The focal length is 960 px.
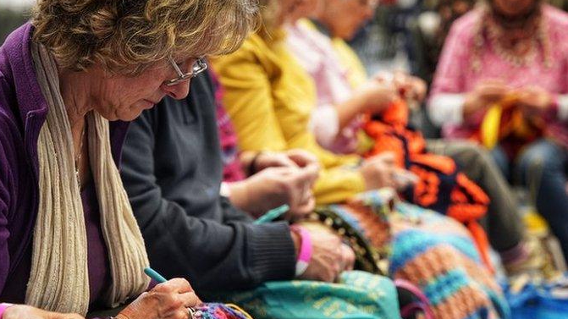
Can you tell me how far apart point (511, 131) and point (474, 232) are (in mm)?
1033

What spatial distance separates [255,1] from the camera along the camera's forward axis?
1.59m

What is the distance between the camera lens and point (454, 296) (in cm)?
247

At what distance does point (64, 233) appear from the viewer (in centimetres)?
134

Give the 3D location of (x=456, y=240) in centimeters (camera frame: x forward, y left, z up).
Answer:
(261, -47, -22)

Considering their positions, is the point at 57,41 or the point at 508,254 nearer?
the point at 57,41

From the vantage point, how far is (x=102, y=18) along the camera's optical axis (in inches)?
51.6

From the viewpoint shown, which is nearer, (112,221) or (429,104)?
(112,221)

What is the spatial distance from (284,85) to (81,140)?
125 centimetres

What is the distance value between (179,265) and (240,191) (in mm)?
446

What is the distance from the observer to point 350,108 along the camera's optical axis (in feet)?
9.90

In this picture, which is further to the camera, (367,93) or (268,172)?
(367,93)

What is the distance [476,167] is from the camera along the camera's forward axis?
3399mm

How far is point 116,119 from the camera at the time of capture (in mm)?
1465

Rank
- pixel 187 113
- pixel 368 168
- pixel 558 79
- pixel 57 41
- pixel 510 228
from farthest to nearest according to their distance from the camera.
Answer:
1. pixel 558 79
2. pixel 510 228
3. pixel 368 168
4. pixel 187 113
5. pixel 57 41

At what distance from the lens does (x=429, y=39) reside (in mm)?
4817

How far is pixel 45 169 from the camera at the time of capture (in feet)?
4.32

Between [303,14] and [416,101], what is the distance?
99 cm

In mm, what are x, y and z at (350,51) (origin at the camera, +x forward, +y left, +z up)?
(3864, -265, 435)

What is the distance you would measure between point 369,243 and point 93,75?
101cm

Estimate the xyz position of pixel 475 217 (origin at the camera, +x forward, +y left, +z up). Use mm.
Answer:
(3081, -614, -188)

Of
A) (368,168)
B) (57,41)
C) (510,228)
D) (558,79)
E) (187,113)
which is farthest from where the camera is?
(558,79)

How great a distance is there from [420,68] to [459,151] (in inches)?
58.5
